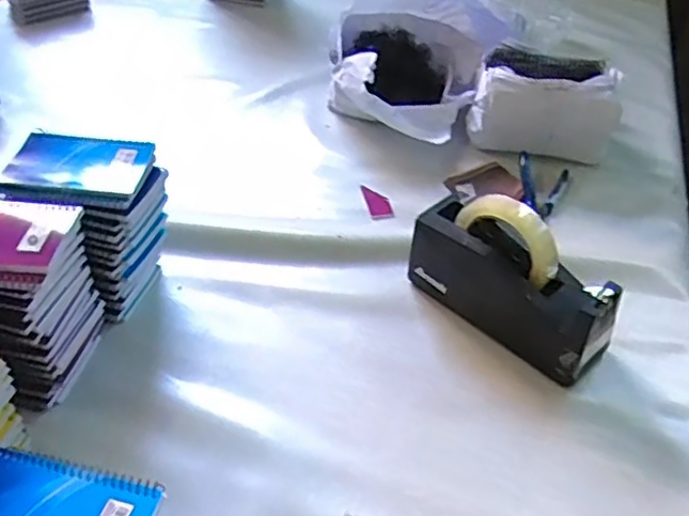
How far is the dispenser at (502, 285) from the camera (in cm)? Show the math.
Opposite edges: (412, 236), (608, 345)
Physical span ~ 22.3 cm
Span in the image = sqrt((608 - 412)**2 + (345 - 236)**2) = 224 px
Focal length ~ 650 px
Depth = focal length * physical span / span in the image = 650 * 22.3 / 224 = 64.7 cm
